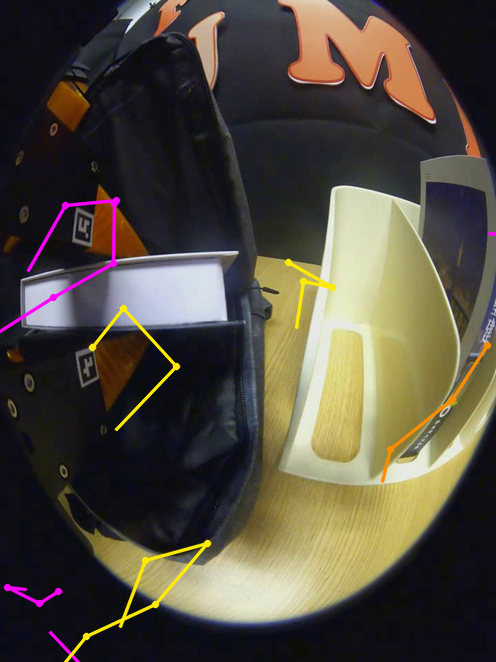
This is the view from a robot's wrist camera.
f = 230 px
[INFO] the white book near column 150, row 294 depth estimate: 10 cm
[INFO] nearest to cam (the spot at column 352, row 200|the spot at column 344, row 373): the spot at column 352, row 200
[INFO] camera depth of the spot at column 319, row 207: 38 cm
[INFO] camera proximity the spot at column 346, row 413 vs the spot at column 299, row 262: the spot at column 346, row 413
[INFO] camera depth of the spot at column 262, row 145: 33 cm
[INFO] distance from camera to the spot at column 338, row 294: 26 cm
